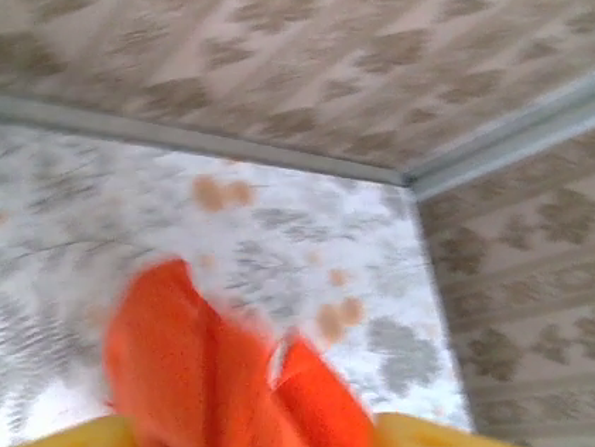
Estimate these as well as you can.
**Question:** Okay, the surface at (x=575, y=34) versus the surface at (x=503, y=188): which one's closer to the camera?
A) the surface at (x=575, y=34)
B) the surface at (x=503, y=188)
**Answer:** A)

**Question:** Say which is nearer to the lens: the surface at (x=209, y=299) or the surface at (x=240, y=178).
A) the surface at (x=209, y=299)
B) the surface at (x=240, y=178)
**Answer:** A)

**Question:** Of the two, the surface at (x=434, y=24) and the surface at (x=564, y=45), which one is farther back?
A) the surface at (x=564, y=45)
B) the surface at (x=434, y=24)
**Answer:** A)

